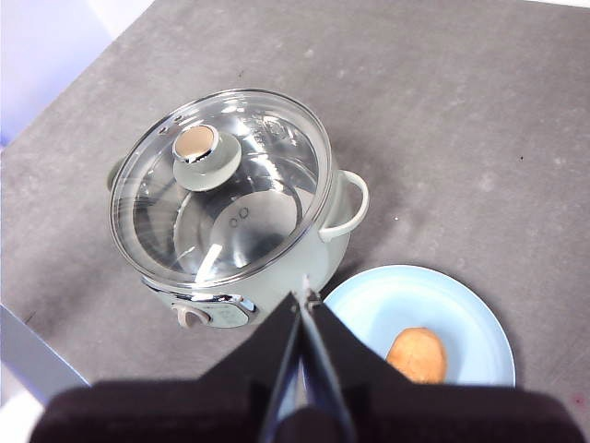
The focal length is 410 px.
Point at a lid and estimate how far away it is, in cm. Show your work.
Position in the image: (209, 182)
Opposite edges: (123, 255), (318, 120)
Apparent size = sqrt((318 - 123)^2 + (255 - 120)^2) = 237 px
Real size ≈ 23.8 cm
Depth = focal length * real size / apparent size = 410 * 23.8 / 237 = 41.2 cm
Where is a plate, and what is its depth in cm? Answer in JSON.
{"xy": [383, 300], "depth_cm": 45.7}
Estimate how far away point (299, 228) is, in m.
0.382
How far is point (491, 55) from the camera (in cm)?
60.0
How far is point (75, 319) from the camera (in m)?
0.546
